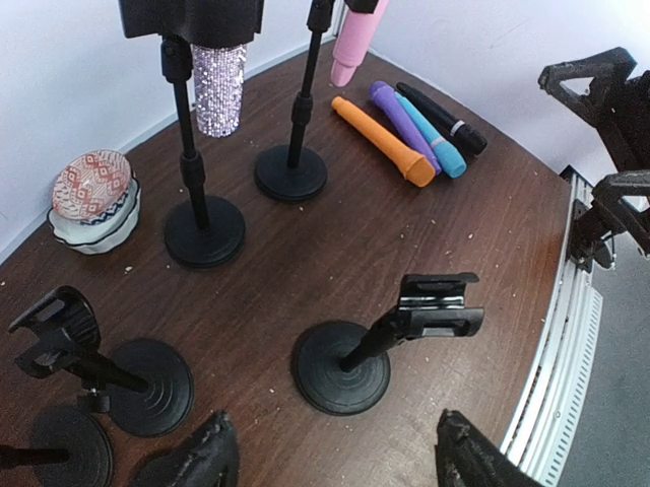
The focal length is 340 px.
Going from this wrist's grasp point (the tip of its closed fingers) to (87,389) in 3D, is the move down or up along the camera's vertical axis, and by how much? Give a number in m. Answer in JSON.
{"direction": "down", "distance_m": 0.044}

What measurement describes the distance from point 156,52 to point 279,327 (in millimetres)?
459

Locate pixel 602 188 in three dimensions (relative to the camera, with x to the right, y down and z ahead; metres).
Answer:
(0.132, -0.032, 0.130)

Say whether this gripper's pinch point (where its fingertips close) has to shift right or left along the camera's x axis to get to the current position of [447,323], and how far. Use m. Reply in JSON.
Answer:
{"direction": "right", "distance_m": 0.065}

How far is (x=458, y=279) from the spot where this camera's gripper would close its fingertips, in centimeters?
14.0

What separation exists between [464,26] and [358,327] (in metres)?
0.718

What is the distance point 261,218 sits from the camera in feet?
1.515

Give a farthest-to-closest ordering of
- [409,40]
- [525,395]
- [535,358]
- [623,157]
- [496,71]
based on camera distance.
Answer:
[409,40] > [496,71] > [535,358] > [525,395] > [623,157]

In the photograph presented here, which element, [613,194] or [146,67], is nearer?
[613,194]

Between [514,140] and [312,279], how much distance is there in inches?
24.14

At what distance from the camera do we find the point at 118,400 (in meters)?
0.294

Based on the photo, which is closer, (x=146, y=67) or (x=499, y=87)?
(x=146, y=67)

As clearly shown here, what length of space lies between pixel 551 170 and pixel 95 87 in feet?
3.023

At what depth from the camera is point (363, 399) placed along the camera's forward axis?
360 mm

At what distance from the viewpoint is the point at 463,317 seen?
0.609 feet

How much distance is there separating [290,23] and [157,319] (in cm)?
66.1

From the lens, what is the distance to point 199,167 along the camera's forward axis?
1.037 ft

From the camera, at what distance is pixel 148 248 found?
1.331ft

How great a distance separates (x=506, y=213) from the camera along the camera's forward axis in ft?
1.875

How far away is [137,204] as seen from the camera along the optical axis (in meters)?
0.402

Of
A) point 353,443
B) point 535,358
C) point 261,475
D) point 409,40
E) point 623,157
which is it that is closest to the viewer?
point 623,157

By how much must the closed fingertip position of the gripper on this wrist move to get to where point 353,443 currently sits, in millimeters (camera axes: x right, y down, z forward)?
(21, 160, 250)

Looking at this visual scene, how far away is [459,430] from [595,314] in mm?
624

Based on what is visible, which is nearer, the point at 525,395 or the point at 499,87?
the point at 525,395

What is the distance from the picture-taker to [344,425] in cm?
35.2

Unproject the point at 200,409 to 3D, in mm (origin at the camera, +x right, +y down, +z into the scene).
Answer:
(-146, 170, 329)

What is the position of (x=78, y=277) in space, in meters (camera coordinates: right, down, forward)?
(-0.336, 0.031, 0.364)
